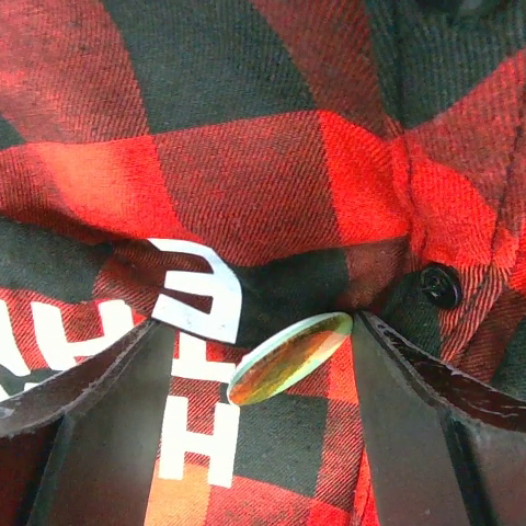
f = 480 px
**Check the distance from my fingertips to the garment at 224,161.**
approx. 5.8 centimeters

